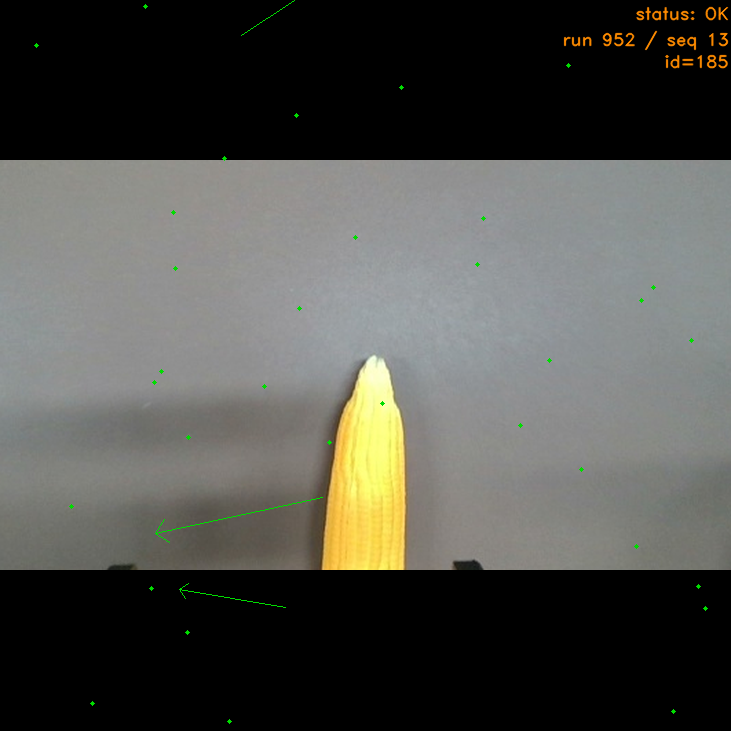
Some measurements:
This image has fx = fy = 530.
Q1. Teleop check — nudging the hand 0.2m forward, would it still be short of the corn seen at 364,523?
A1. no

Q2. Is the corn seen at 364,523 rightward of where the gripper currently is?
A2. yes

